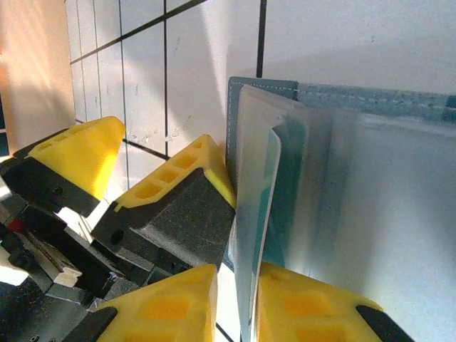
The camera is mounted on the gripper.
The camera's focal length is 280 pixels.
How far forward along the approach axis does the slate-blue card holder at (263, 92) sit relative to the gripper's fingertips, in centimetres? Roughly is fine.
5 cm
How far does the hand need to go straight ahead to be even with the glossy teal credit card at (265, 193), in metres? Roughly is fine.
0.01 m
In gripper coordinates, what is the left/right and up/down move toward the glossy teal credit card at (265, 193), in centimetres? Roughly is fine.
right: 1 cm / up: 3 cm
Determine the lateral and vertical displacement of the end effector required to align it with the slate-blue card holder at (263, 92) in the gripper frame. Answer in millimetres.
right: 13 mm / up: 50 mm
